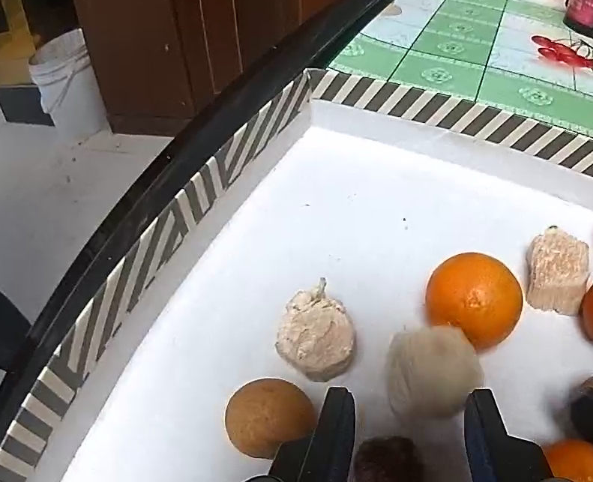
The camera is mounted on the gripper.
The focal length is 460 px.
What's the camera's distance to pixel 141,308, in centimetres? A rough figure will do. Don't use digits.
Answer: seventeen centimetres
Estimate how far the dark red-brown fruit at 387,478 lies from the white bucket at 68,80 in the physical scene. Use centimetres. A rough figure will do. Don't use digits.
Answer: one hundred seventy-five centimetres
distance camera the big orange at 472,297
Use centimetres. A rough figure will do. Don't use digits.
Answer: fourteen centimetres
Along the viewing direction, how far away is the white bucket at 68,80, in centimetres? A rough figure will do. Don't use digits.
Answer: one hundred forty-eight centimetres
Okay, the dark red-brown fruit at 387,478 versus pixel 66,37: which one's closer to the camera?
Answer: the dark red-brown fruit at 387,478
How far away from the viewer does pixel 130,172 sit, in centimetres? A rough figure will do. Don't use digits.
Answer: one hundred forty-seven centimetres
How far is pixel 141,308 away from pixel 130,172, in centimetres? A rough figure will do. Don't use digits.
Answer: one hundred forty-two centimetres
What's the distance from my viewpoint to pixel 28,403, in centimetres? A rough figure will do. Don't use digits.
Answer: twelve centimetres
